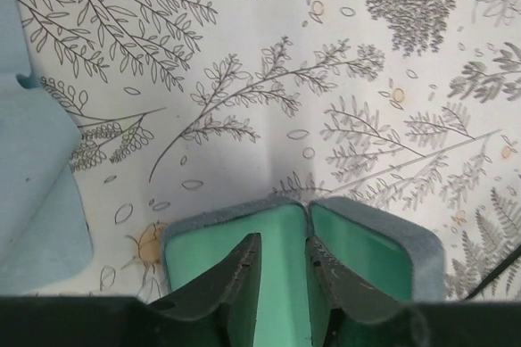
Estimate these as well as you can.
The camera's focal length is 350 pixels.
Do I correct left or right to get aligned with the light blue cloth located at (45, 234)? left
